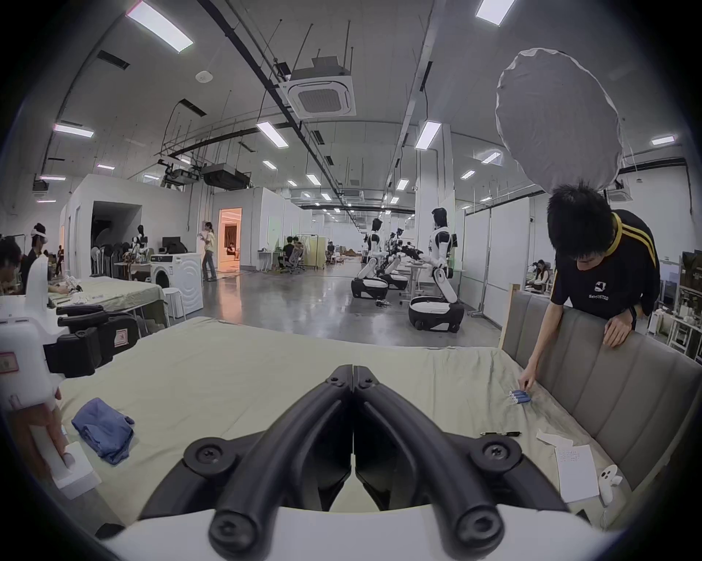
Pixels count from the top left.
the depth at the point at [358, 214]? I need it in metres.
7.942 m
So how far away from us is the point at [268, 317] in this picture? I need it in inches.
107.3 in
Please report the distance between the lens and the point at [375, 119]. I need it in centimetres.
533.2 cm
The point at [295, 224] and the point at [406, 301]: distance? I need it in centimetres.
592.8 cm
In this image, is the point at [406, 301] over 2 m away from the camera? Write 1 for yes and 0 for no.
1
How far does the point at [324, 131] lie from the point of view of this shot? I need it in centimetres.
609.4 cm
